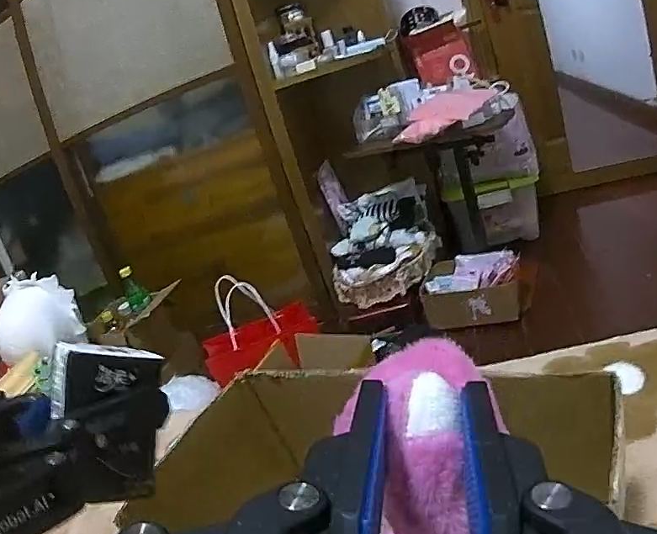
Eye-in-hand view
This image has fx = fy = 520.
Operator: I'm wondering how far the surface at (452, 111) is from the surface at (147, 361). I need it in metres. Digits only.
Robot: 1.000
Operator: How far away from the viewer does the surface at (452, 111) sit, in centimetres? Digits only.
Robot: 106.6
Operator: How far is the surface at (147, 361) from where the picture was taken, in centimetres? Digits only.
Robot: 20.3
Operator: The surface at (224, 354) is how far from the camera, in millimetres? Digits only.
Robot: 967
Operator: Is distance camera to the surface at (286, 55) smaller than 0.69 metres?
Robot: No.
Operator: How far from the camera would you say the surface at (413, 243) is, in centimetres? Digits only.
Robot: 132.4
